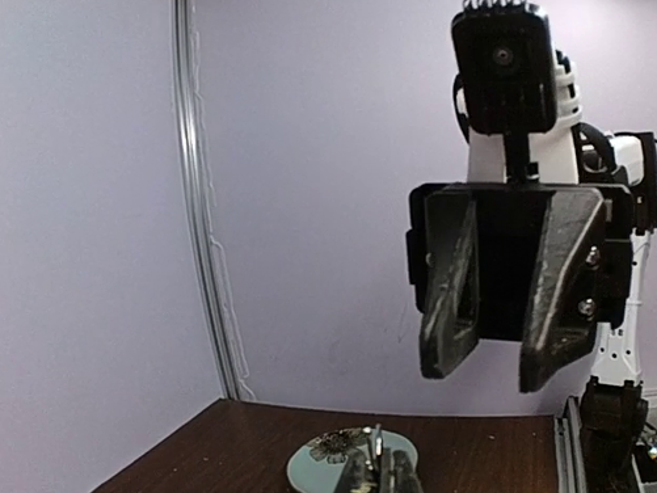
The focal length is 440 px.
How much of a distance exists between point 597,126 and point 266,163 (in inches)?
24.28

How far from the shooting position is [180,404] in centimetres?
85.1

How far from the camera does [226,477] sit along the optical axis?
642mm

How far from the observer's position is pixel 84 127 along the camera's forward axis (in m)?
0.69

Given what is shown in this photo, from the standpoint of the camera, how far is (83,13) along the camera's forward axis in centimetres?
66.2

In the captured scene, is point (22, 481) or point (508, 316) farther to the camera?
point (22, 481)

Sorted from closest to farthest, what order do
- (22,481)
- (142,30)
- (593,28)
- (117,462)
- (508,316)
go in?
(508,316) → (22,481) → (593,28) → (117,462) → (142,30)

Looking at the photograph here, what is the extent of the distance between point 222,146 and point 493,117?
82.3 cm

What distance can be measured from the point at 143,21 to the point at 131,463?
878 millimetres

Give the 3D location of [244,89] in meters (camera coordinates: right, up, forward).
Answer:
(-0.178, 0.321, 0.864)

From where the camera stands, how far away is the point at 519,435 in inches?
24.63

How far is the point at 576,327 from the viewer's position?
0.15 m

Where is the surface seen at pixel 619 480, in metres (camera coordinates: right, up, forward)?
(0.371, -0.311, 0.431)

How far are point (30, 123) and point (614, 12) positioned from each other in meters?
0.97

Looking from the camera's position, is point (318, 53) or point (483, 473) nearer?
point (483, 473)

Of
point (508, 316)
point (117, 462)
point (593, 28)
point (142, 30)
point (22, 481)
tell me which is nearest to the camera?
point (508, 316)

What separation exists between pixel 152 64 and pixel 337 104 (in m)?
0.42

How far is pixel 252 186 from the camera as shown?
0.89m

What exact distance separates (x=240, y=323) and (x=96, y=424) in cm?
39.9

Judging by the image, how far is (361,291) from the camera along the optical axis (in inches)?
32.59

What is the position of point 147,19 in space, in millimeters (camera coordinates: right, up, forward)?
(-401, 484, 816)

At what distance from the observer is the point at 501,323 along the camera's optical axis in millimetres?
178

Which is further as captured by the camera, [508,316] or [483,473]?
[483,473]
